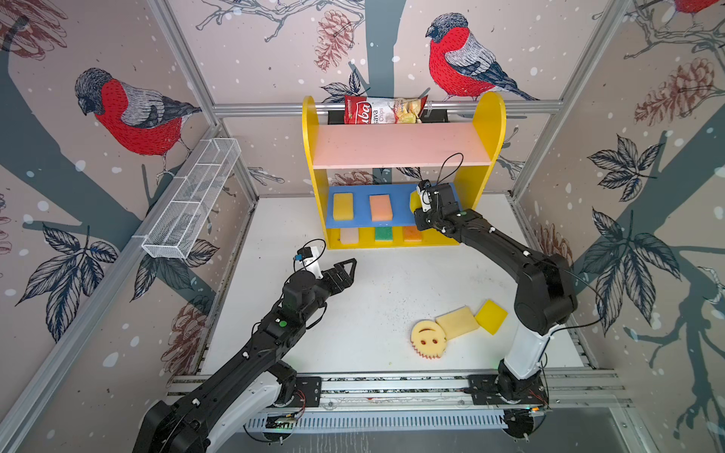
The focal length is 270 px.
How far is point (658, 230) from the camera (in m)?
0.65
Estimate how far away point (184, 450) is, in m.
0.39
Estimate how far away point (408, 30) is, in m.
0.80
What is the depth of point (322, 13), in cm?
77.1
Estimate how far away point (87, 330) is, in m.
0.51
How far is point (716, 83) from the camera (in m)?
0.53
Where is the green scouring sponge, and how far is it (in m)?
(383, 233), 1.067 m
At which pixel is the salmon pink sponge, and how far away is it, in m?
(381, 206), 0.967 m
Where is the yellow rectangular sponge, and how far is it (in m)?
(343, 206), 0.976 m
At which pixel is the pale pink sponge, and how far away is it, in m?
(349, 235), 1.048 m
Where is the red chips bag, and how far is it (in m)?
(358, 110), 0.877 m
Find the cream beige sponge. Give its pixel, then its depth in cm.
(458, 322), 85.8 cm
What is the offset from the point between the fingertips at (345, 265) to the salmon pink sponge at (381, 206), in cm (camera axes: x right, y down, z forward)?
11.0, -17.6, 17.4
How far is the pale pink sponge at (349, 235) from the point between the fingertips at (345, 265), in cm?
26.4
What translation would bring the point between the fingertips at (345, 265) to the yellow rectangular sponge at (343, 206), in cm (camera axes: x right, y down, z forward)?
-2.4, -17.8, 18.3
